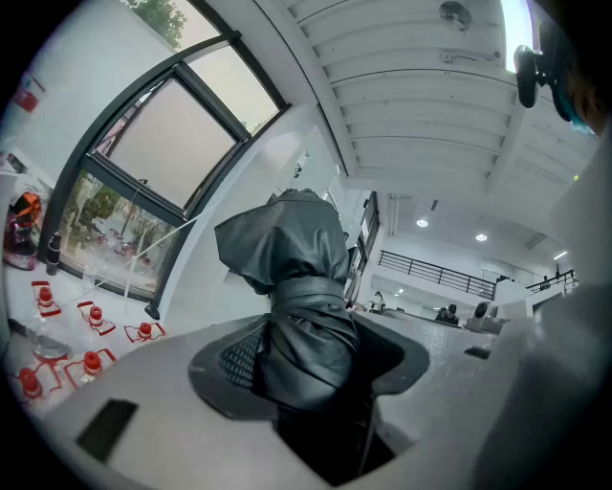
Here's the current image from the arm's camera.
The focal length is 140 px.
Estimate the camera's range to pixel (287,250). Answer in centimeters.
10.2 cm
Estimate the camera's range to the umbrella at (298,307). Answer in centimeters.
9.6 cm
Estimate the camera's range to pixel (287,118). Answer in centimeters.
102.4 cm
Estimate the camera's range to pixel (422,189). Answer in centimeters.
156.1 cm
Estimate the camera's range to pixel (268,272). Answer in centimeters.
10.3 cm
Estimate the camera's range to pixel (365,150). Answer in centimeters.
167.2 cm
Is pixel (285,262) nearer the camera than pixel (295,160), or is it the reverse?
pixel (285,262)
